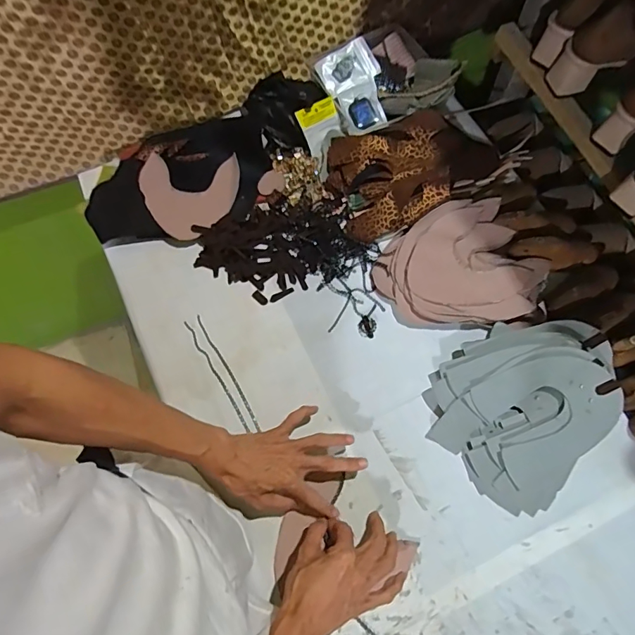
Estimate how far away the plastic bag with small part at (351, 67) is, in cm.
78.9
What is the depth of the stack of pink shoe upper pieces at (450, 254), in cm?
69.1
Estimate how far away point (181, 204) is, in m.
0.733
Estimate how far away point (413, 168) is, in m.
0.696
